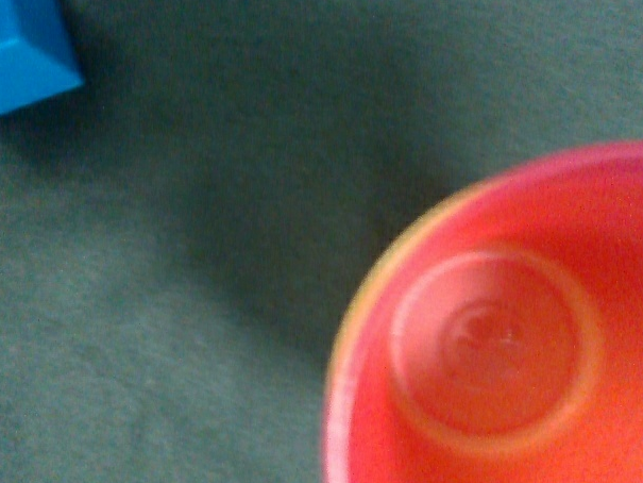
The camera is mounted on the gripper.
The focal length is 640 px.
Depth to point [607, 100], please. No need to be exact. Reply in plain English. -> The z-distance from the camera to point [607, 100] is 18 cm.
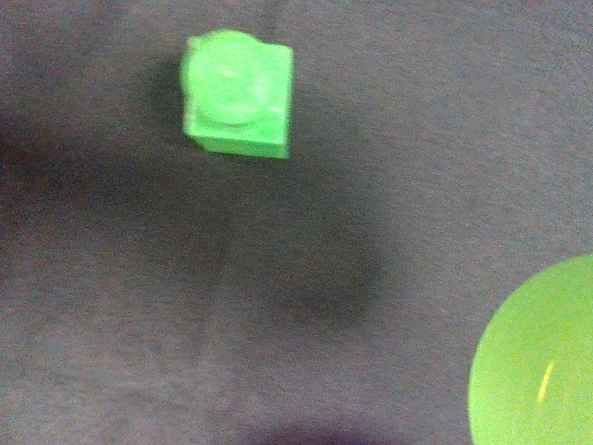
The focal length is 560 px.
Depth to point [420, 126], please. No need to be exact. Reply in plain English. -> The z-distance from the camera to point [420, 126] is 22 cm.
